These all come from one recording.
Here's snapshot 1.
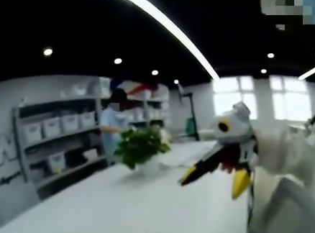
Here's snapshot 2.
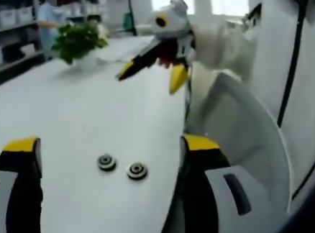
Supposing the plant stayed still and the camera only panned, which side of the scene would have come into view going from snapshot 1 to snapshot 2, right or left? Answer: Right
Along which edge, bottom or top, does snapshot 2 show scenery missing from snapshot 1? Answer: Bottom
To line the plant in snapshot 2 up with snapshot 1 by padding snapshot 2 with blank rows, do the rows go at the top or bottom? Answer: Top
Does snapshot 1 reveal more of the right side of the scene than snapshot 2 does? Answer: No
